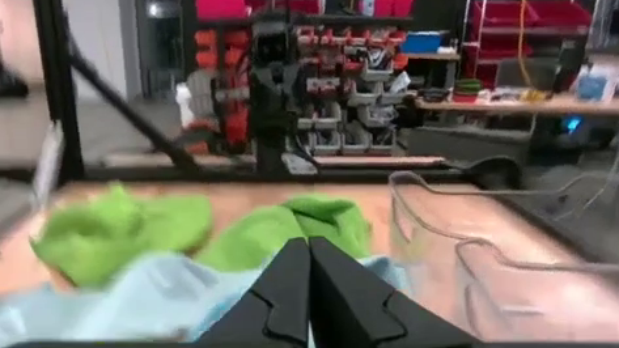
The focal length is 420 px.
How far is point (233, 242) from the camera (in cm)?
48.0
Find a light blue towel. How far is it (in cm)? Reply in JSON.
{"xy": [170, 296], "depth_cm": 39.6}
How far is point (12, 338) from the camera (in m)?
0.311
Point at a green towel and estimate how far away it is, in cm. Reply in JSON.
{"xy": [102, 230], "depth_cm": 48.4}
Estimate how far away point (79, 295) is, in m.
0.386
